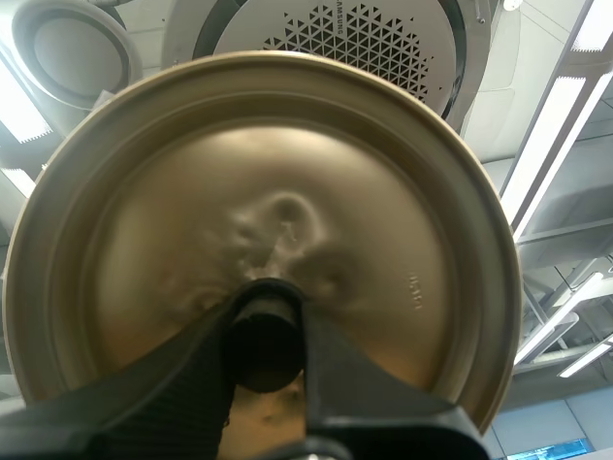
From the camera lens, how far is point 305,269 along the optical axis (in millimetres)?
136

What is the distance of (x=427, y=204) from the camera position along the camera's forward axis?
0.443ft

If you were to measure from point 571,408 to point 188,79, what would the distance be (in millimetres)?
5543

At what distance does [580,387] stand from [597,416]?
1.003ft

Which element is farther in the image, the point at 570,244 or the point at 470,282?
the point at 570,244

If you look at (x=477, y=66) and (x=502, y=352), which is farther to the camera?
(x=477, y=66)

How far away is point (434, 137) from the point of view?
0.415 ft

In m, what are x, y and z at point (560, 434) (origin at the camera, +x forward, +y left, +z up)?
(4.143, -2.836, -2.286)

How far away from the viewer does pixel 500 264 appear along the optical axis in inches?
5.07

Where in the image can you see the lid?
[258,190]

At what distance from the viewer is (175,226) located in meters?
0.136

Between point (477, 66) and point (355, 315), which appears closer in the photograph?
point (355, 315)

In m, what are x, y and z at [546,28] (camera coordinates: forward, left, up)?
(2.154, -1.404, 1.178)

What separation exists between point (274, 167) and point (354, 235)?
3.7 centimetres

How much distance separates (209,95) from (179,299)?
0.073 metres

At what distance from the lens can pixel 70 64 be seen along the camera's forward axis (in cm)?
157.8

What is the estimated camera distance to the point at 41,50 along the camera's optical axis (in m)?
1.528

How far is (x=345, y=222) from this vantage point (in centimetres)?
13.4
